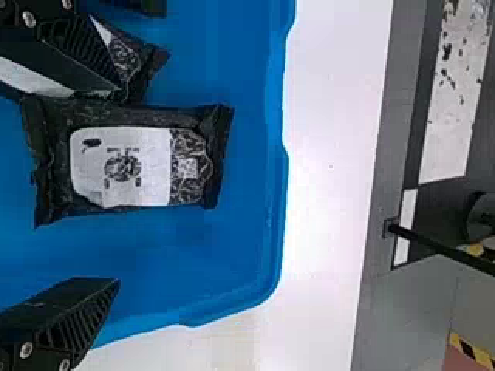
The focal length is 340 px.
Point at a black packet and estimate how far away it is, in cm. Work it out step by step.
Pixel: (129, 158)
Edge pixels: (34, 160), (226, 141)
Span in pixels = sqrt((226 - 34)^2 + (160 - 141)^2) = 193 px
True span ≈ 12.5 cm
Depth = focal length * true span / span in pixels = 340 * 12.5 / 193 = 22.0 cm
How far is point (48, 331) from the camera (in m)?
0.128
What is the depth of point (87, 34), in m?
0.146
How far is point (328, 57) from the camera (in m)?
0.323
